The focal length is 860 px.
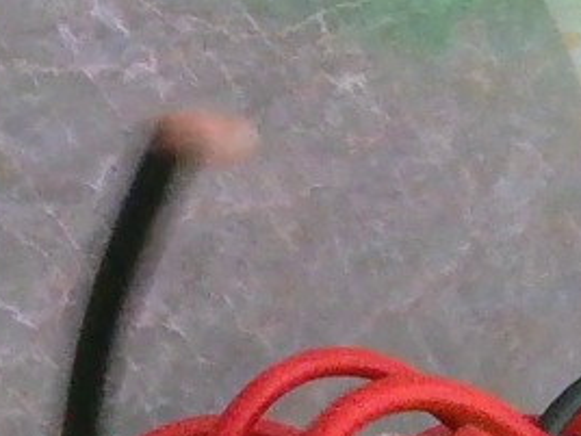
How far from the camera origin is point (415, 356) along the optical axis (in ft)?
1.08

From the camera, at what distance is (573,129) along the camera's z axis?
604mm

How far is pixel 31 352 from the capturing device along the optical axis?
193mm

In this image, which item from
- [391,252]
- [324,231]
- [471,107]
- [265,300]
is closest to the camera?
[265,300]

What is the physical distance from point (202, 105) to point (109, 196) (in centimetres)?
6.3

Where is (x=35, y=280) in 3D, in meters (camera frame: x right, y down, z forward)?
(-0.062, 0.015, 0.202)

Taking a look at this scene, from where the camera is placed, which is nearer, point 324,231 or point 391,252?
point 324,231

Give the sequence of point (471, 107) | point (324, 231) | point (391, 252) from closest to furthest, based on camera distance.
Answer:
point (324, 231), point (391, 252), point (471, 107)

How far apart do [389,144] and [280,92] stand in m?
0.07

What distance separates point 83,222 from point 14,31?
0.06 meters

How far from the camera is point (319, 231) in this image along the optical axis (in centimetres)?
31.1

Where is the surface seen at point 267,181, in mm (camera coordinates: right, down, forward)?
(-9, -13, 296)

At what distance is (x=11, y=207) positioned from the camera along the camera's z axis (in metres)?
0.20

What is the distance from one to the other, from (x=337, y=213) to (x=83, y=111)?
11.8 centimetres

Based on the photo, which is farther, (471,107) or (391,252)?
(471,107)

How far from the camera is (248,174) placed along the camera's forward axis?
0.29 m

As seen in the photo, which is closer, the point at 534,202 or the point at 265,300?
the point at 265,300

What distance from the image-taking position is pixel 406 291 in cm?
34.3

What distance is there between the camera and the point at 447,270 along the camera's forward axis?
0.38 m

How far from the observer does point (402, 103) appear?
1.333 feet

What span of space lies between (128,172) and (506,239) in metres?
0.25

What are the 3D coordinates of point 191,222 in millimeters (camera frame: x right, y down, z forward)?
(-30, 1, 256)
